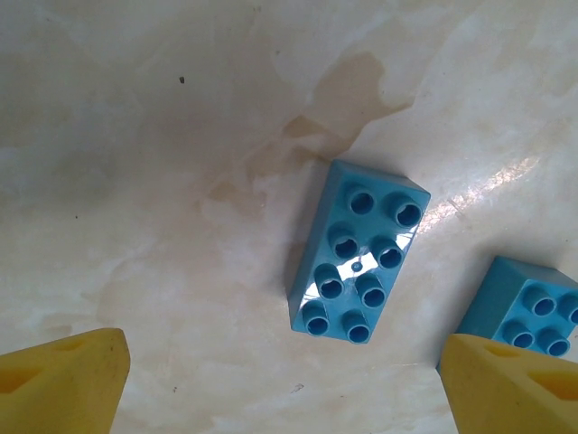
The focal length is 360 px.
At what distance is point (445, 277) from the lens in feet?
0.496

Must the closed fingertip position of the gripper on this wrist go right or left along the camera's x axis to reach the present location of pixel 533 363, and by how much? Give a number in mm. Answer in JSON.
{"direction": "right", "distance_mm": 51}

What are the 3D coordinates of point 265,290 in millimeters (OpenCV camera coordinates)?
(-7, 30, 149)

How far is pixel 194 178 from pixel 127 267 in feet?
0.154

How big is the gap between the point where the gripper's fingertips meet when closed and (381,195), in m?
0.057

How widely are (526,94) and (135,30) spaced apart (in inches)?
5.35

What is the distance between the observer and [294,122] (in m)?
0.125

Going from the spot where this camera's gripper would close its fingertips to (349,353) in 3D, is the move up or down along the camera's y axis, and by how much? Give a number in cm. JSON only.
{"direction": "down", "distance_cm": 2.7}

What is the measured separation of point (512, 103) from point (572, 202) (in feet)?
0.168

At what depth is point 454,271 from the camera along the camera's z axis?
15.0 centimetres

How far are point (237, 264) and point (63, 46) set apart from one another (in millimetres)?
95

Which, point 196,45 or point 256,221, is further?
point 256,221

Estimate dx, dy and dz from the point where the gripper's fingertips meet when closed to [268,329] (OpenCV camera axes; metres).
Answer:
(-0.007, 0.014, 0.063)

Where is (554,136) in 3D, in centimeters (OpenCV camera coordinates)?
(10.1, -3.1, 13.1)

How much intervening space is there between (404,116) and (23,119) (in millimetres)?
132

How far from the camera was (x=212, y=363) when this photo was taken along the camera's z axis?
0.162m

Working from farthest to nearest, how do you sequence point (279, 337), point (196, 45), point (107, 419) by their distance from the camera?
point (279, 337) → point (196, 45) → point (107, 419)

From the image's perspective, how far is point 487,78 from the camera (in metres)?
0.123

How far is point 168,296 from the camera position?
0.148m

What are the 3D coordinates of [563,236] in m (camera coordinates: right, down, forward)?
(0.117, 0.007, 0.147)

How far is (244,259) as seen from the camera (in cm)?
14.4

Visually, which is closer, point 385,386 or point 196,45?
point 196,45

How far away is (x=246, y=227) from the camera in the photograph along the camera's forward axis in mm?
138

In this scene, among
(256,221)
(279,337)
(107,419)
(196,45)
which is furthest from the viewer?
(279,337)

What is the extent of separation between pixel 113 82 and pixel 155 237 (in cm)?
5.7

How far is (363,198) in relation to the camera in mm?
116

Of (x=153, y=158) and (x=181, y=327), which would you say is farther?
(x=181, y=327)
